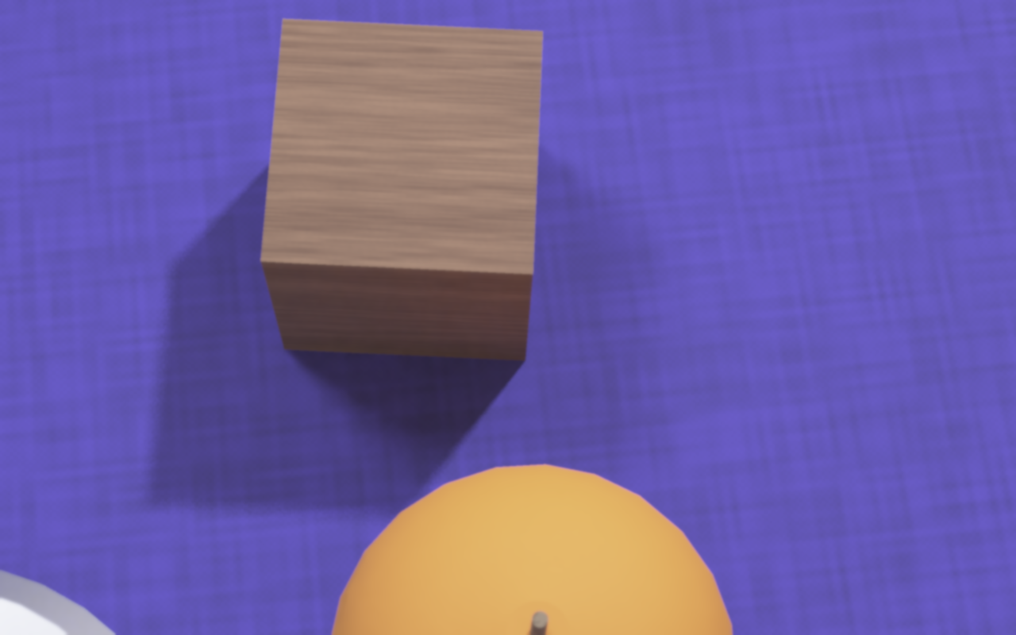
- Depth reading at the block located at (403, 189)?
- About 13.8 inches
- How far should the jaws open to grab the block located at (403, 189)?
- About 1.9 inches
